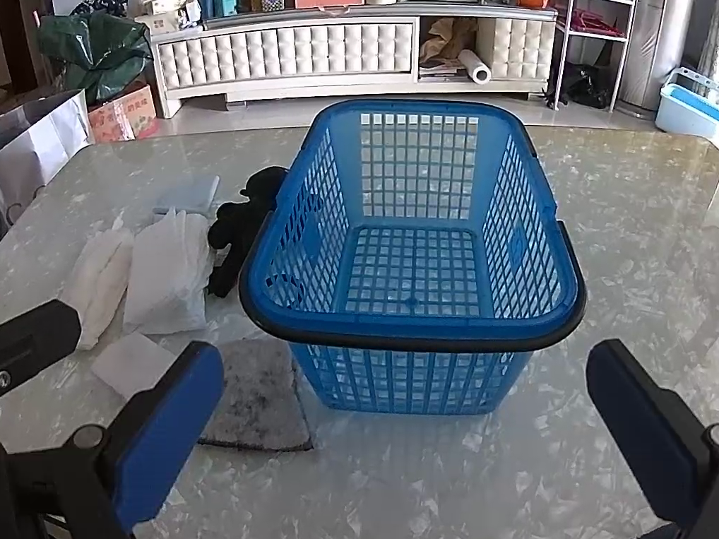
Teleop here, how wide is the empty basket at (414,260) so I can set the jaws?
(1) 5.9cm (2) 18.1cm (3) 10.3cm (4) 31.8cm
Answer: 2
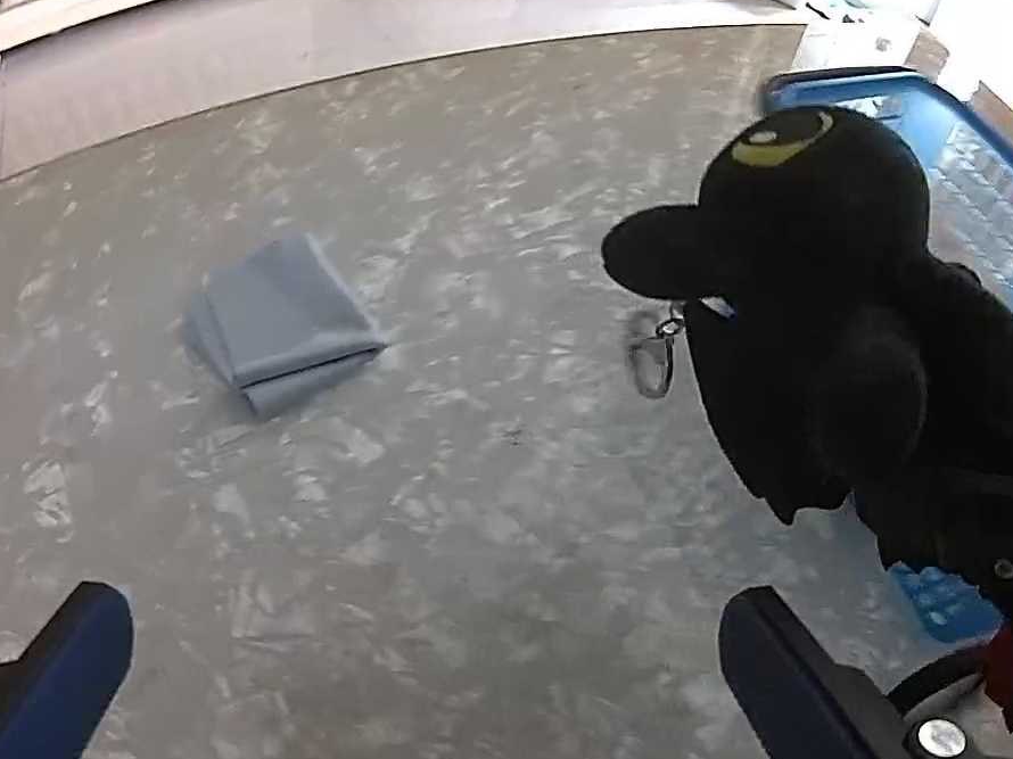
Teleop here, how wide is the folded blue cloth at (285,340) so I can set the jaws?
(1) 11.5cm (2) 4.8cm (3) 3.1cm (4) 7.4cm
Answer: 4
